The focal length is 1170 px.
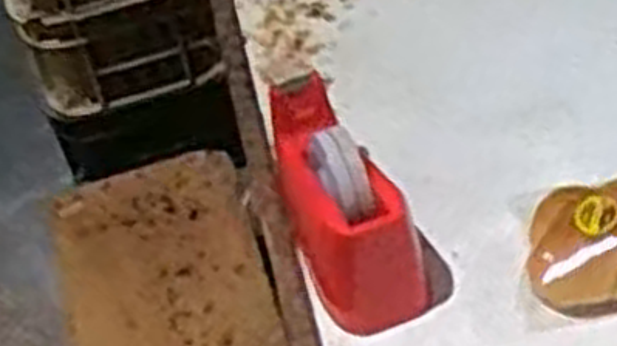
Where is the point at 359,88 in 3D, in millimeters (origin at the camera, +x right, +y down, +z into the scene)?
(45, -74, 1030)

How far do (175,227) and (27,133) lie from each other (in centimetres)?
38.6

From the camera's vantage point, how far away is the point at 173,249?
1.069 m

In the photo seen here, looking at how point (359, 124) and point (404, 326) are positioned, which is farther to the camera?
point (359, 124)

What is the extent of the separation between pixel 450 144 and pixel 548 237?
143 mm

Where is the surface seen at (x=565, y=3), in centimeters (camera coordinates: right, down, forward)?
(23.8, -15.7, 107.2)

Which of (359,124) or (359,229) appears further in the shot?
(359,124)

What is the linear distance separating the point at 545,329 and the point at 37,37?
61.9cm

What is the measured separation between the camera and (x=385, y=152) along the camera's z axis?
952mm

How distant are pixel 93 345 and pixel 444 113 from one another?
0.359 meters

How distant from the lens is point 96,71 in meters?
1.209

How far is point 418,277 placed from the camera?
0.839 meters

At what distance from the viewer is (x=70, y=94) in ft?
4.054

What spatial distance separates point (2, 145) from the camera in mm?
1405

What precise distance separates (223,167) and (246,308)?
171 mm

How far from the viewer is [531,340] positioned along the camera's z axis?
2.667 ft

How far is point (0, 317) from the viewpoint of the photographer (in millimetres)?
1263

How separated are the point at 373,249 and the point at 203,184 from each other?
34.0 cm

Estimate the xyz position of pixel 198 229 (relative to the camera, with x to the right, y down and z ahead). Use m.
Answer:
(-0.100, 0.052, 1.079)

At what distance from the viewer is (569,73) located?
1.000 m
